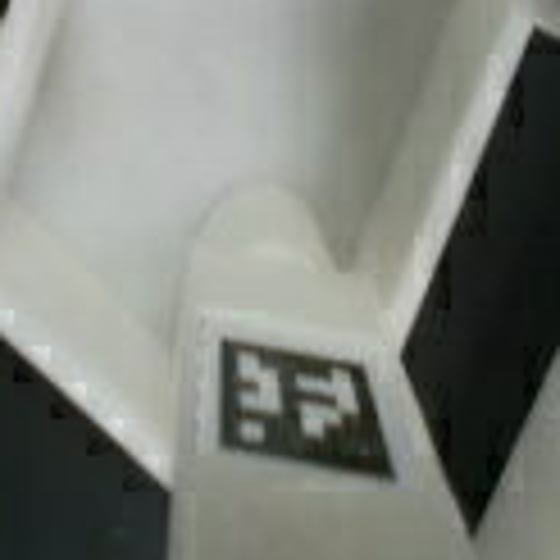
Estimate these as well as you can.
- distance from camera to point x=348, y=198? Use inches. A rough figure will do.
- Looks like 6 in.
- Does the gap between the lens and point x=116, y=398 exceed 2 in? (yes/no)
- yes
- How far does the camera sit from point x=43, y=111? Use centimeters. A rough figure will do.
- Looks like 14 cm.
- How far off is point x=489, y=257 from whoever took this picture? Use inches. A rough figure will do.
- 6 in or so.
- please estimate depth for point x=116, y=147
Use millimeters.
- It's about 138 mm away.
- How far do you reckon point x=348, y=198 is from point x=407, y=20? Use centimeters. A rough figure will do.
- Roughly 2 cm.
